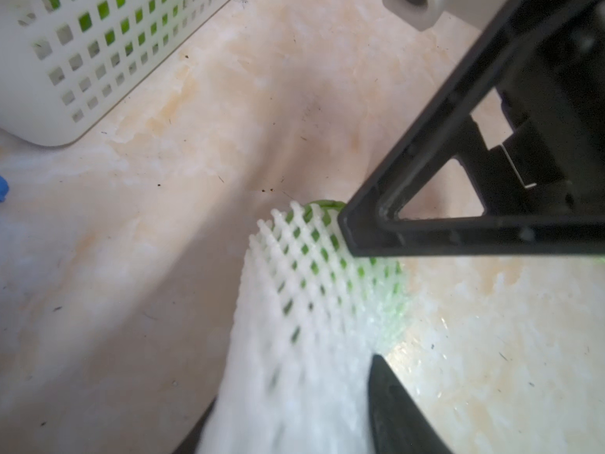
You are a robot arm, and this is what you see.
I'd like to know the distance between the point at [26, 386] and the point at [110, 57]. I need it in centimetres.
approx. 14.9 cm
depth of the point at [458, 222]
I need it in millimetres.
approx. 68 mm
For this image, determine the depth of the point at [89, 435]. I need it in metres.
approx. 0.113 m
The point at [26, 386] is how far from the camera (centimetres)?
approx. 11.5 cm
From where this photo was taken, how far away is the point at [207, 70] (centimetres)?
approx. 19.7 cm
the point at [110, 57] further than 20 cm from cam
no
